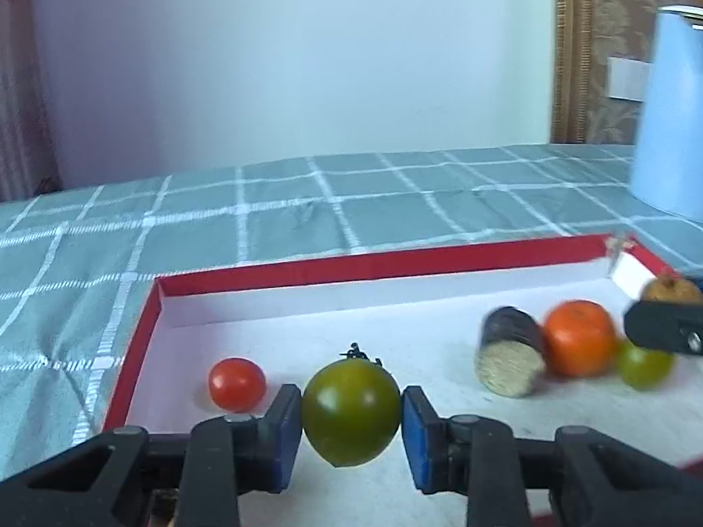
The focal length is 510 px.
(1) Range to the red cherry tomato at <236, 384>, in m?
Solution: ~0.226 meters.
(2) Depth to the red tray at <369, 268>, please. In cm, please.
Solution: ~30.9 centimeters.
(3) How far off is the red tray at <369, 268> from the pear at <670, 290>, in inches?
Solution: ~7.1 inches.
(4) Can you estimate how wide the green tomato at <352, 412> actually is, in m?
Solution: ~0.032 meters.
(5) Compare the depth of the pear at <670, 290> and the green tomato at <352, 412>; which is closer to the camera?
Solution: The green tomato.
